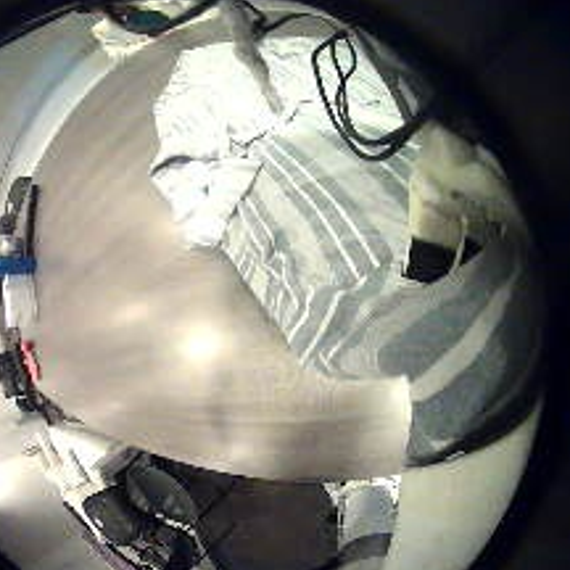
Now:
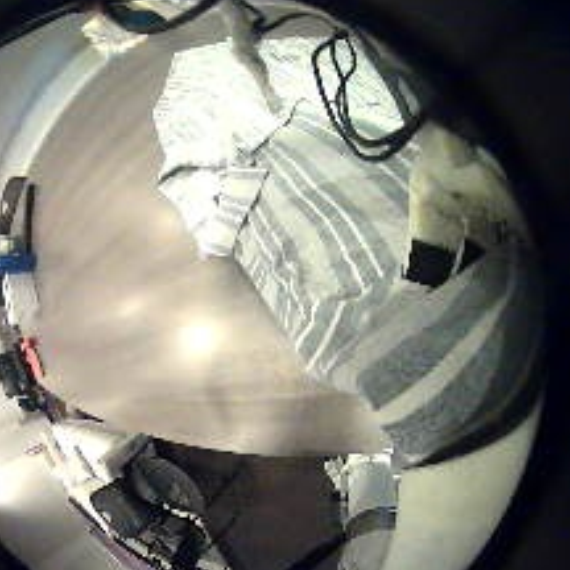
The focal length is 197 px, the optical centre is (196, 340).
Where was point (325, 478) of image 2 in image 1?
[324, 496]
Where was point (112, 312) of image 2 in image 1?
[109, 319]
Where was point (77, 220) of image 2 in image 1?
[79, 224]
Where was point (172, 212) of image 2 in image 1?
[173, 219]
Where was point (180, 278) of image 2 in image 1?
[179, 287]
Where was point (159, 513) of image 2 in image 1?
[152, 522]
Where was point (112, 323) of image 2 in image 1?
[109, 330]
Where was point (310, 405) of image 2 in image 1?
[309, 419]
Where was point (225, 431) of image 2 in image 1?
[221, 445]
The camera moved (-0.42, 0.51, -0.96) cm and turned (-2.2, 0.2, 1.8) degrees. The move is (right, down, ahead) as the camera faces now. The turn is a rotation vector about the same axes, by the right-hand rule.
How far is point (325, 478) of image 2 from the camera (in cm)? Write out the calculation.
Same point in image 1: (324, 496)
Lens distortion: too large to triangulate
Estimated depth: about 97.2 cm
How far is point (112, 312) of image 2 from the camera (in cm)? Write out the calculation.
Same point in image 1: (109, 319)
Lens distortion: small
Corrected for the turn = (109, 319) rotated by (2.2, -0.2, -1.8) degrees = (107, 314)
Parallax in x = 107 - 112 = -5 px, too small to triangulate
Estimated depth: about 38.2 cm
